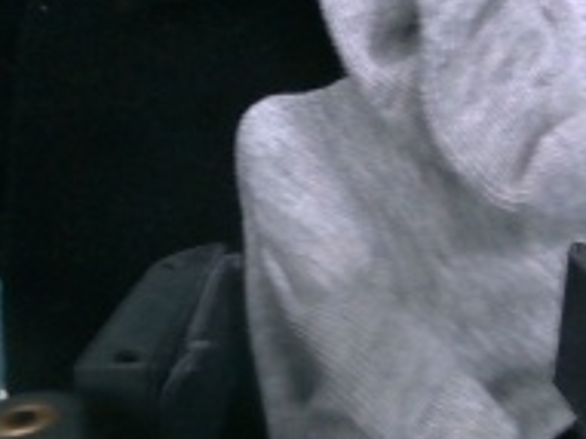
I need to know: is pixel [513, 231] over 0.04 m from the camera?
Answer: Yes
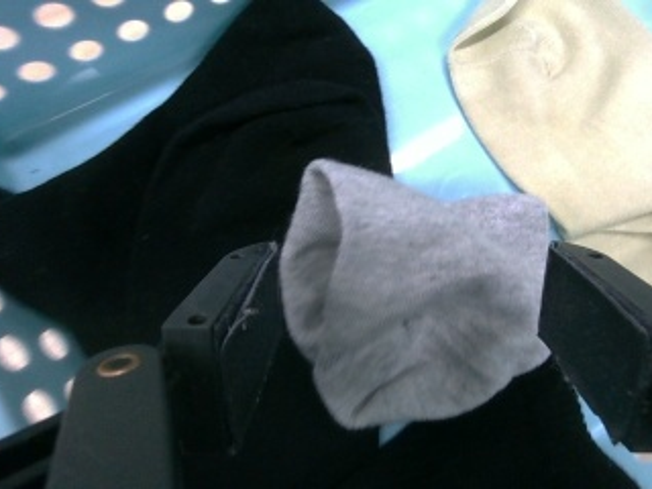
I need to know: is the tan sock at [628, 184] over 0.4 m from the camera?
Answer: No
